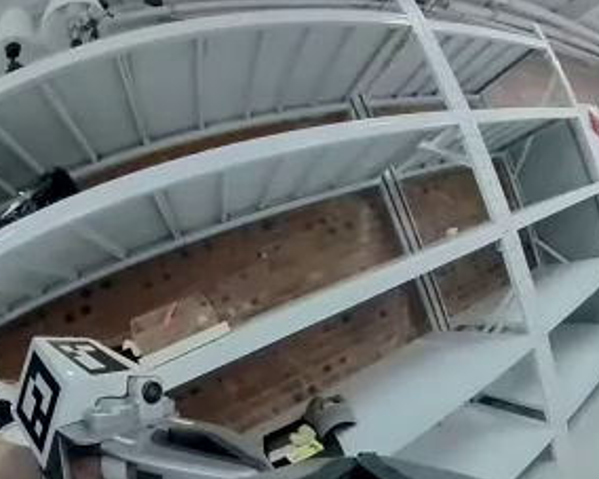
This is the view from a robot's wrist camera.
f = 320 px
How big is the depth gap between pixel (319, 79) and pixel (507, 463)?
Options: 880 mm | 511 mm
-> 511 mm
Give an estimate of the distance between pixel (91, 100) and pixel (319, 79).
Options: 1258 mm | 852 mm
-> 852 mm
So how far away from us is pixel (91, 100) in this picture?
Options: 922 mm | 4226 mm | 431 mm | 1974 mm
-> 922 mm
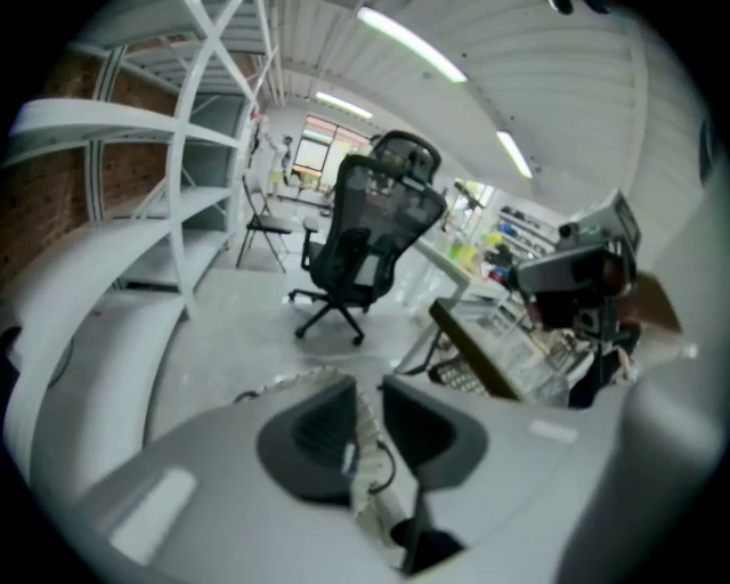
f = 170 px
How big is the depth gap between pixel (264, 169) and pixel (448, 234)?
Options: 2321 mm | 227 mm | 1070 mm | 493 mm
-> 2321 mm
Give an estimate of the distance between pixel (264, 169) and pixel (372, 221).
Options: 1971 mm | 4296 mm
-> 4296 mm
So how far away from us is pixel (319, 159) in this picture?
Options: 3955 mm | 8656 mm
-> 3955 mm
